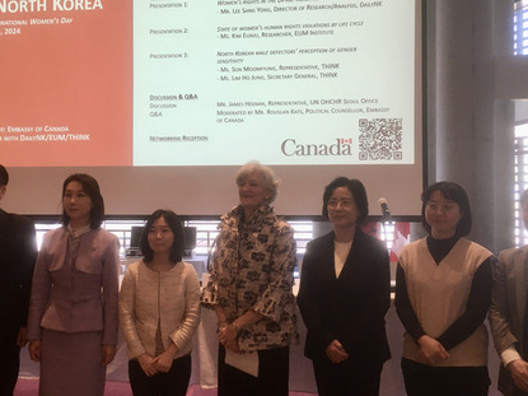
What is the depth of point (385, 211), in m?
2.842
